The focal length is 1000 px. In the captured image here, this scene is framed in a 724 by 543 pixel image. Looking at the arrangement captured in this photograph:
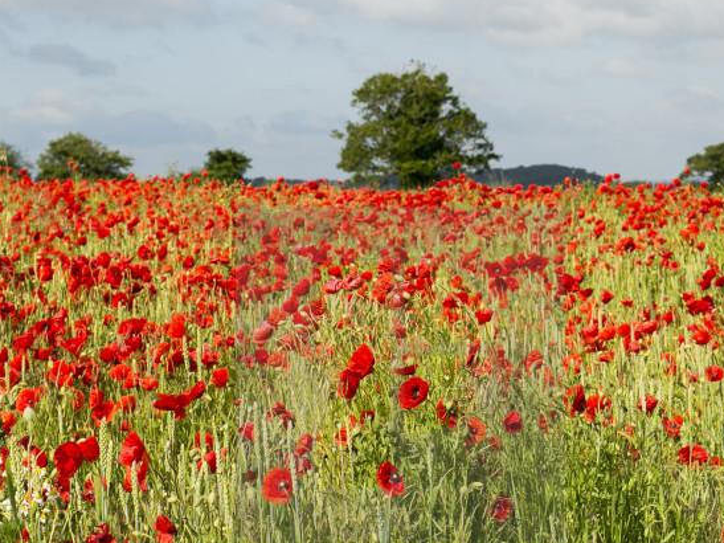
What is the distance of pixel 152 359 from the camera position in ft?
11.7

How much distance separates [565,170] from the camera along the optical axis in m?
10.8

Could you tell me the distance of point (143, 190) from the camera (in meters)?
10.4

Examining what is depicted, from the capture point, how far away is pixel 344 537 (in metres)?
2.23

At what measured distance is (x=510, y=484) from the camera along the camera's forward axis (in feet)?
7.75

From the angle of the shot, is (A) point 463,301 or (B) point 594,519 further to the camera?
(A) point 463,301

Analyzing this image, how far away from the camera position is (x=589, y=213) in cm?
816

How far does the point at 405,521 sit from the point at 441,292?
49.0 inches

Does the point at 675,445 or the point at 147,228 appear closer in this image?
the point at 675,445

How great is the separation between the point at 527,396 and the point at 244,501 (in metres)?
0.83

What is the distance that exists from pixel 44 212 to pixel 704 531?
7134 mm

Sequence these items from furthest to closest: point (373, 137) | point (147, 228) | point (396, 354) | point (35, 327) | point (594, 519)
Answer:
point (373, 137)
point (147, 228)
point (35, 327)
point (396, 354)
point (594, 519)

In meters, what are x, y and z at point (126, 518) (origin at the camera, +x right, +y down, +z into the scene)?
(-0.62, 0.65, 2.61)

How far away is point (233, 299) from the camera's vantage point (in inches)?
185

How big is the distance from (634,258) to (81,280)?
387cm

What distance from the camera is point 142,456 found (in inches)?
98.7

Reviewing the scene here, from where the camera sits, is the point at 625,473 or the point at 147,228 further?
the point at 147,228

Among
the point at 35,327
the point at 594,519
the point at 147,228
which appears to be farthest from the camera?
the point at 147,228

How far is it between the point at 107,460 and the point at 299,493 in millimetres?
449

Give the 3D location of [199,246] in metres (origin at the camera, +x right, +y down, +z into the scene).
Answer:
(-1.08, -0.16, 6.73)

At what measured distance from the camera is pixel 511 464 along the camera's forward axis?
2401 mm

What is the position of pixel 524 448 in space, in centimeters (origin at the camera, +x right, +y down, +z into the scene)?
(41, 44, 246)

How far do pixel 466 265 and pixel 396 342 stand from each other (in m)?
1.40
